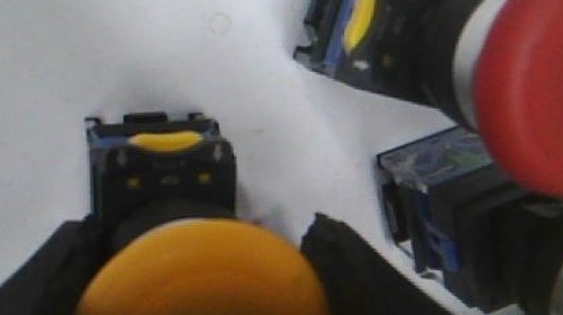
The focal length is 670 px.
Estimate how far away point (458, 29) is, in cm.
11.0
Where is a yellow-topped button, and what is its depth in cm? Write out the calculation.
Location: (161, 143)
Opposite edges: (132, 144), (203, 139)
Span in the image = sqrt((203 - 132)^2 + (144 - 139)^2) = 71 px
Real span: about 1.4 cm
Distance from the camera = focal length * real span / span in the image = 670 * 1.4 / 71 = 13.2 cm
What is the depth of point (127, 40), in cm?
15.6
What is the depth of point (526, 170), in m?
0.10
